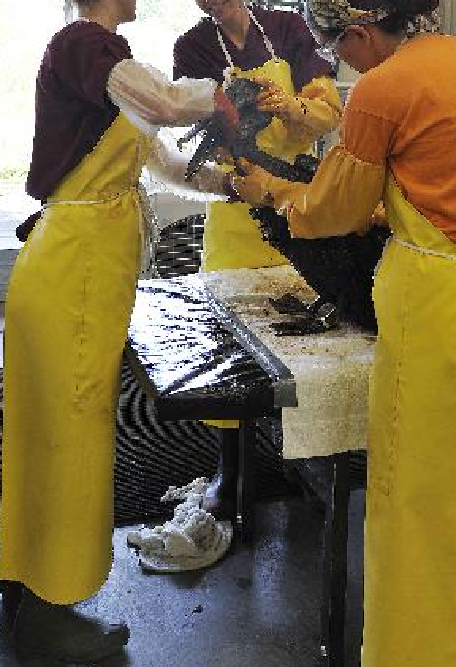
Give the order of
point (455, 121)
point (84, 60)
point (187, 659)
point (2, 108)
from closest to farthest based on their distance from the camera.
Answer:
point (455, 121) → point (84, 60) → point (187, 659) → point (2, 108)

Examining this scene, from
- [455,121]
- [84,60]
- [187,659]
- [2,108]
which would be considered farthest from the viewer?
[2,108]

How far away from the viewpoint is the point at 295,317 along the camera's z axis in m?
2.36

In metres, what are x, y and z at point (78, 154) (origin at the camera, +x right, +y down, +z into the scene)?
(-0.34, -0.41, 2.09)

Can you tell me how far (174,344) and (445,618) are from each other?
2.89 feet

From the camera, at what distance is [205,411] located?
6.26 ft

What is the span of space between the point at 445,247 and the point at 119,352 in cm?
85

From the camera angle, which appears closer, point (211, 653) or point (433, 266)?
point (433, 266)

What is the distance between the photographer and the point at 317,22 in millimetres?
1854

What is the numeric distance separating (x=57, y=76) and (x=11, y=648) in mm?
1438

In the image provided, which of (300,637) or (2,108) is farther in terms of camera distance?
(2,108)

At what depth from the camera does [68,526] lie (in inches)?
87.6

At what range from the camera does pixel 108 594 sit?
266 cm

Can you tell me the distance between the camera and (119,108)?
6.56 ft

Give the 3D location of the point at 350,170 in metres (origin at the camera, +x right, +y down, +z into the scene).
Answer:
(0.24, -0.31, 1.75)

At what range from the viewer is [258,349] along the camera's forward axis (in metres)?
2.13

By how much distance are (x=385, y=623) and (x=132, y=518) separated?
140 centimetres

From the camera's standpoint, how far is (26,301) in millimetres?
2144

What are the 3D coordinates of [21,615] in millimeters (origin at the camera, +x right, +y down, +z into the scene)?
(-523, 713, 2362)

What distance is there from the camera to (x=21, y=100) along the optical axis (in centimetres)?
549

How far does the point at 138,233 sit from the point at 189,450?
154cm

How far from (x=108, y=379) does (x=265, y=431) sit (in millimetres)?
1335

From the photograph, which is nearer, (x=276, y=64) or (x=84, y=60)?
(x=84, y=60)
